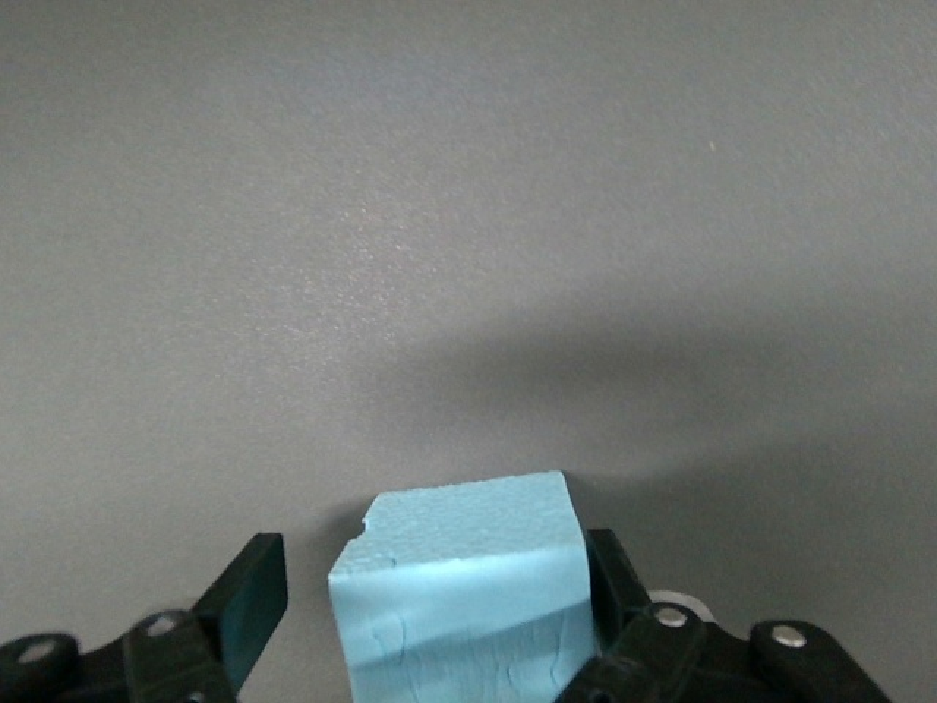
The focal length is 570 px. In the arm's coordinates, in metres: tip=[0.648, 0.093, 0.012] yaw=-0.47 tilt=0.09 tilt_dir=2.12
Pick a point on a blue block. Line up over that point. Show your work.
Blue block: at (466, 593)
Spot straight below the gripper: (437, 572)
Offset right in the image ~ 0.013 m
Offset up in the image ~ 0.014 m (measured in the arm's xy plane; from this camera angle, the point appears below the landing spot)
Image right, in the arm's axes = (cos(yaw), sin(yaw)) = (cos(-0.47), sin(-0.47)) = (0.892, -0.453)
Image up, in the arm's axes = (-sin(yaw), cos(yaw)) = (0.453, 0.892)
Move = offset right * image right + offset up * image up = 0.013 * (0.892, -0.453) + 0.014 * (0.453, 0.892) = (0.018, 0.007) m
Target = tip + move = (0.648, 0.093) + (0.018, 0.007) = (0.666, 0.100) m
Distance to move = sqrt(0.018**2 + 0.007**2) = 0.019 m
Lined up to begin with (within 0.02 m)? 0.019 < 0.02, so yes
